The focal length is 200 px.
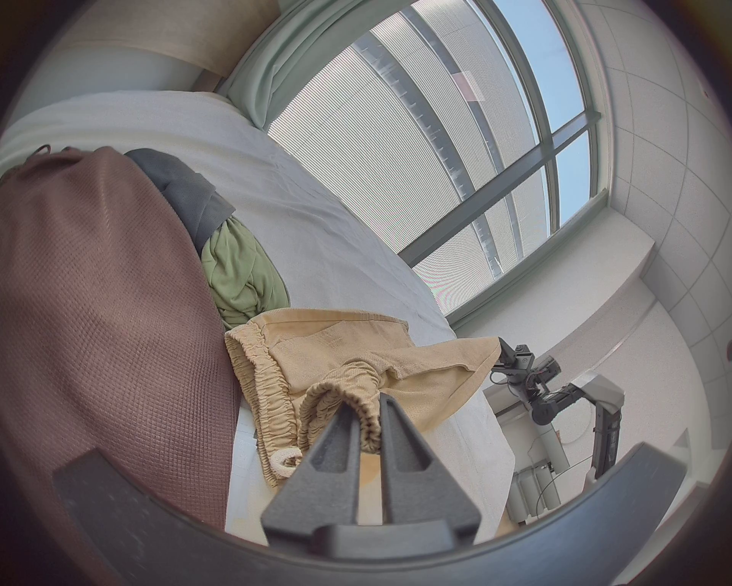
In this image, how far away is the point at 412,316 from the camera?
2.272 ft

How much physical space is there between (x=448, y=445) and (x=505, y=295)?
2.075 meters

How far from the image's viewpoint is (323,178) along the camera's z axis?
1.019 metres

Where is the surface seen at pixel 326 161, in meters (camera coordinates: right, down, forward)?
(-0.219, -0.730, 0.951)

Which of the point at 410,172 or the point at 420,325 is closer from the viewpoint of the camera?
the point at 420,325

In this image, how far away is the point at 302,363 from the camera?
17.7cm

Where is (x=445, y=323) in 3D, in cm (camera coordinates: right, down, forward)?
(52.4, 19.5, 124.7)

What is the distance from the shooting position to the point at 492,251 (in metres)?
1.675

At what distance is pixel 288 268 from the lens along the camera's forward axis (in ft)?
0.952

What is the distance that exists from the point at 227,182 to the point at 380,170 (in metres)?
1.027

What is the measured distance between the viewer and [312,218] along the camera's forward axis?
0.481 meters

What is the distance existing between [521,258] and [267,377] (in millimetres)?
2546

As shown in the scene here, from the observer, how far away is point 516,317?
1.737 metres

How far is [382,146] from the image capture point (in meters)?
0.964

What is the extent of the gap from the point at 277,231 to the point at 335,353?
233 mm

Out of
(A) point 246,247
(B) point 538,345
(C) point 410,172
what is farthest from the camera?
(B) point 538,345

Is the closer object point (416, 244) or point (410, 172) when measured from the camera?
point (410, 172)

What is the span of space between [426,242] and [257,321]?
1.488m

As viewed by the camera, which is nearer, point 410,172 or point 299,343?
point 299,343

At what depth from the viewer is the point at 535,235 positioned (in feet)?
5.485

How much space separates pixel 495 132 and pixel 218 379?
179.8 cm

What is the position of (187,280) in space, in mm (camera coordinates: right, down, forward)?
(-140, -10, 121)

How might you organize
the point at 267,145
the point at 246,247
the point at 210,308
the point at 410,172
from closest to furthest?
the point at 210,308 → the point at 246,247 → the point at 267,145 → the point at 410,172
